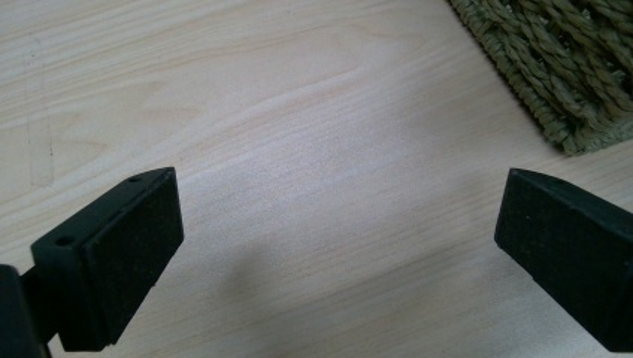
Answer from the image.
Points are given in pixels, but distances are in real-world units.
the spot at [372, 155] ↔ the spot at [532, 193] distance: 2.3 inches
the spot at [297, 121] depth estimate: 5.3 inches
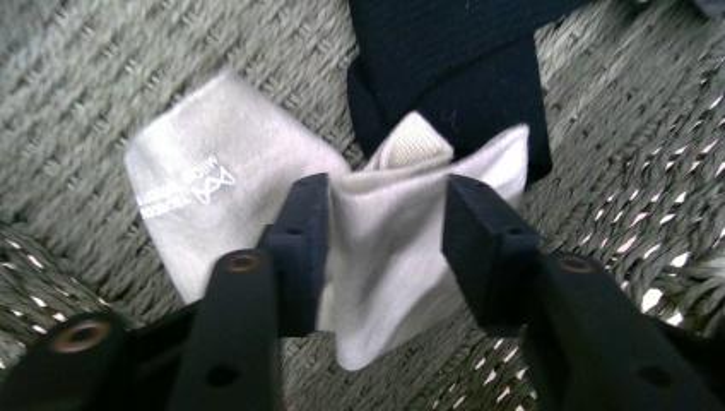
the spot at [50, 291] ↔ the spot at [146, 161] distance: 2.9 inches
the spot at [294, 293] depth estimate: 3.1 inches
